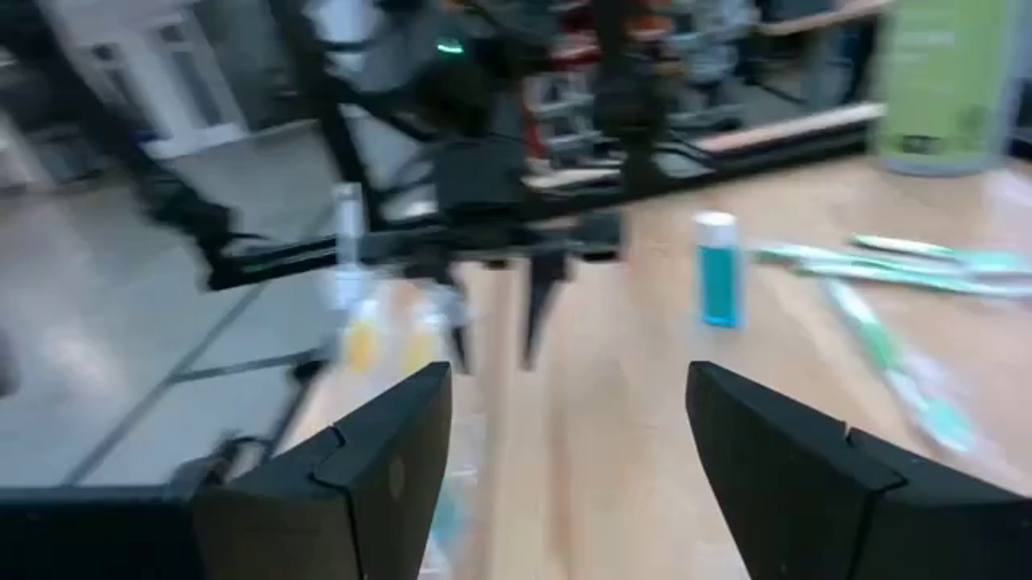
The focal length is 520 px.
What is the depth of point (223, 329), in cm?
258.9
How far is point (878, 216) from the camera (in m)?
0.497
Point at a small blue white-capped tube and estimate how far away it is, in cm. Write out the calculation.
Location: (715, 223)
Endpoints: (698, 270), (738, 268)
Size in pixels = sqrt((738 - 698)**2 + (270 - 268)**2) = 40 px
Real size ~ 2.9 cm
Distance = focal length * real size / size in pixels = 520 * 2.9 / 40 = 37.7 cm
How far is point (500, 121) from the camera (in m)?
0.335
